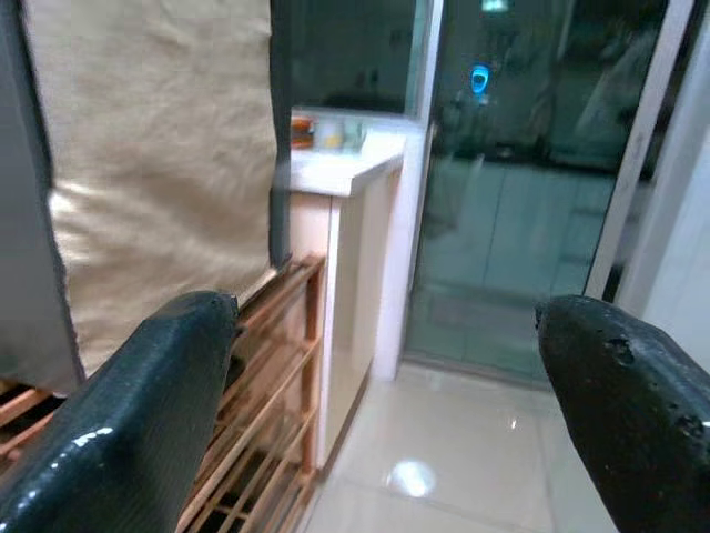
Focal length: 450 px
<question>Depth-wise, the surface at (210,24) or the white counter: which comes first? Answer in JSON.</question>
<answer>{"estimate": "surface at (210,24)"}</answer>
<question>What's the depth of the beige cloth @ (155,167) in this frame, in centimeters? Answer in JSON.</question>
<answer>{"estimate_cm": 39.9}</answer>
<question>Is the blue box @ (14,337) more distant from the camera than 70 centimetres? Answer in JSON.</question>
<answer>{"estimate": null}</answer>
